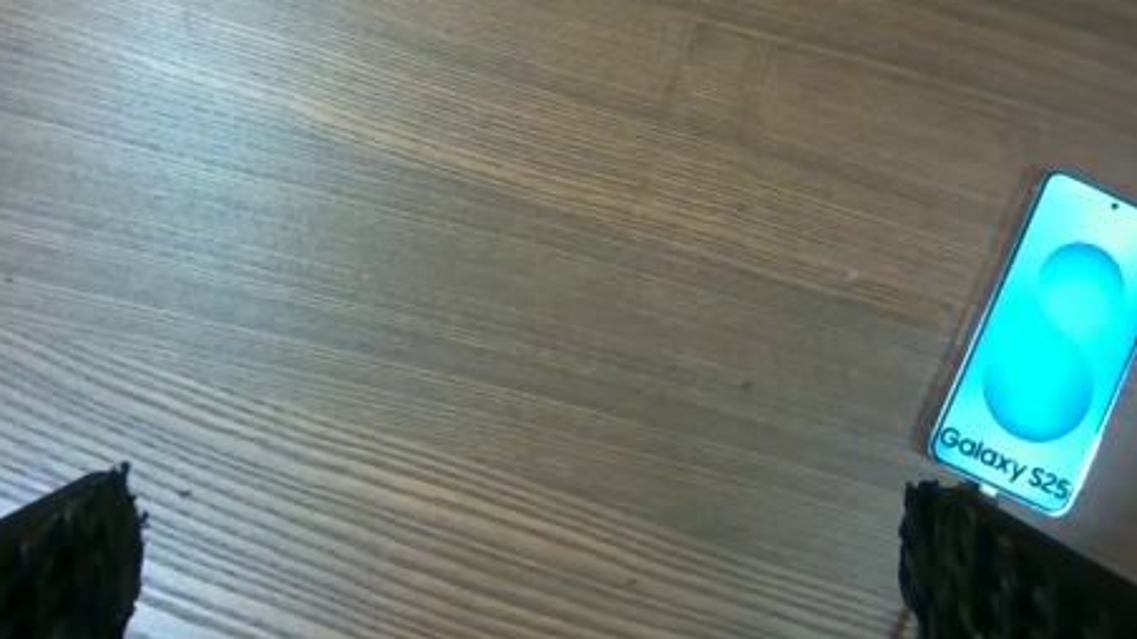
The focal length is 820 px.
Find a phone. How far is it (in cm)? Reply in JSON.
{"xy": [1057, 333], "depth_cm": 37.3}
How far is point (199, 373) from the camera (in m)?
0.364
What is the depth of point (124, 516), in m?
0.093
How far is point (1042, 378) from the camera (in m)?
0.371
